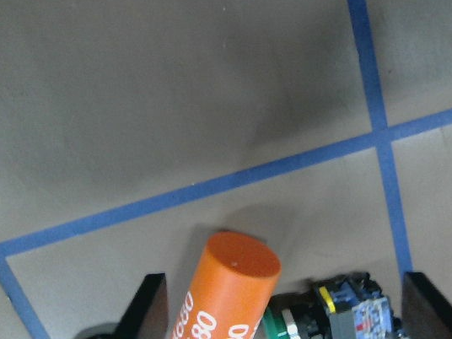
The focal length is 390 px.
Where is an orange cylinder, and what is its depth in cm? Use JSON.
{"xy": [239, 271], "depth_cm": 20.4}
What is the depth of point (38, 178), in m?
0.216
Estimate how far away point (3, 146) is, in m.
0.209
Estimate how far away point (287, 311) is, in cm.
23.8
